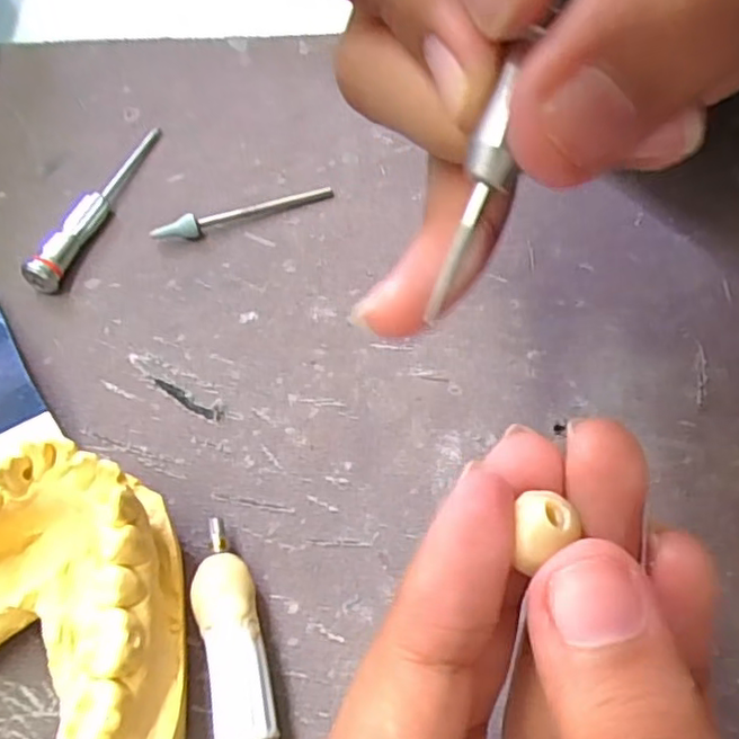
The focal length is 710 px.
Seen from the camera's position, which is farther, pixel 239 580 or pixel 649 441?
pixel 649 441

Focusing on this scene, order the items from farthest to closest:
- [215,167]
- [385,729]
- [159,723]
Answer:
[215,167], [159,723], [385,729]

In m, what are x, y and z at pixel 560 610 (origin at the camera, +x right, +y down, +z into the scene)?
(0.023, 0.030, 0.087)

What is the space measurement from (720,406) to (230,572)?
0.115 meters

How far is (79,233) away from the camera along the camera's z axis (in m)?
0.184

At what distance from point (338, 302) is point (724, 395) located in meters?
0.094

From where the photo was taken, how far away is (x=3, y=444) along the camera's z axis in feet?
0.499

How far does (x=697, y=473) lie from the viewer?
155mm

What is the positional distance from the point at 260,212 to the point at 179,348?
1.75 inches

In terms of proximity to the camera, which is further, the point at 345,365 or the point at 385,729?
the point at 345,365

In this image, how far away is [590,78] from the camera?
7.8 centimetres

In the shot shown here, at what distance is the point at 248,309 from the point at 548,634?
11.6 centimetres

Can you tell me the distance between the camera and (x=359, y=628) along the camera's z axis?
0.142 m

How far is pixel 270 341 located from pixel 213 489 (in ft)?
0.128

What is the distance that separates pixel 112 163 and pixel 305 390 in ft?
0.310

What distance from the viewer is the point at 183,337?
0.175 meters

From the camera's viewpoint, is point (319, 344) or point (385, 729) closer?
point (385, 729)

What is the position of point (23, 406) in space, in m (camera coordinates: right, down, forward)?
(-0.076, 0.008, 0.155)

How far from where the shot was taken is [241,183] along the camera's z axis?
198 mm

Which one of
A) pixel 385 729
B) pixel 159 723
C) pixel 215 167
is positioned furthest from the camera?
pixel 215 167

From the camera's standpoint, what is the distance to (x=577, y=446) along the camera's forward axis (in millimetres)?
99

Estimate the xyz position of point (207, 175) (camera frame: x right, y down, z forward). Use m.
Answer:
(-0.046, -0.055, 0.200)

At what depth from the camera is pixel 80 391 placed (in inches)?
6.65
